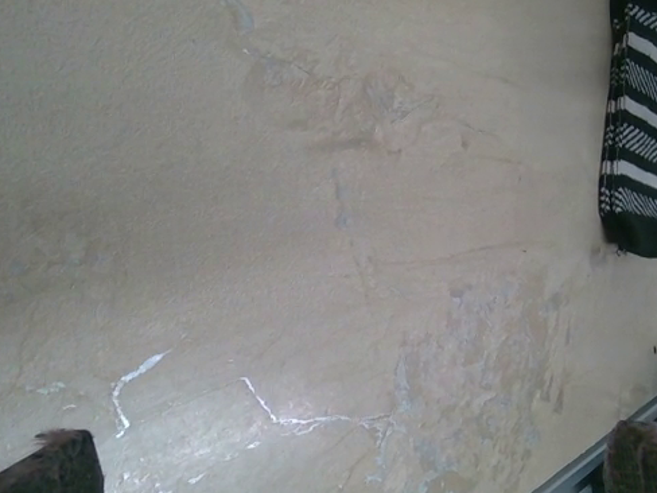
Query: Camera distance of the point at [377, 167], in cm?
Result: approx. 23.7 centimetres
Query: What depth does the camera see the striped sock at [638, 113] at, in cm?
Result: approx. 35.8 centimetres
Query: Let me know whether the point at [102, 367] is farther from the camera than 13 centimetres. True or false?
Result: true
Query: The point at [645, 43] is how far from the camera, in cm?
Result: approx. 36.3 centimetres
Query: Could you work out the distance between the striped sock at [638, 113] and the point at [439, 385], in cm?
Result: approx. 24.8 centimetres
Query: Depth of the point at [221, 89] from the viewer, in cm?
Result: approx. 19.6 centimetres
